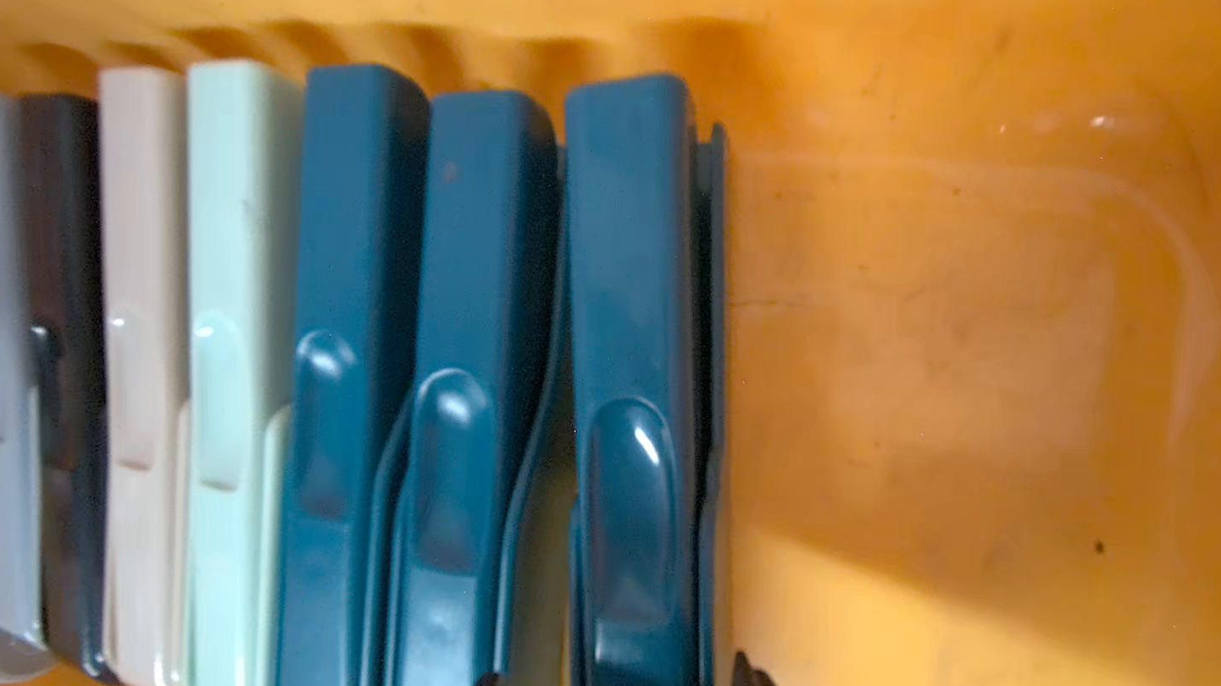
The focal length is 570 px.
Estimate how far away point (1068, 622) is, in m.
0.108
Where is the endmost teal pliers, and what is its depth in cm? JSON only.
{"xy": [634, 268], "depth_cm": 8.6}
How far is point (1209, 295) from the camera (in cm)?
9.7
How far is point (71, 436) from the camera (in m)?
0.142
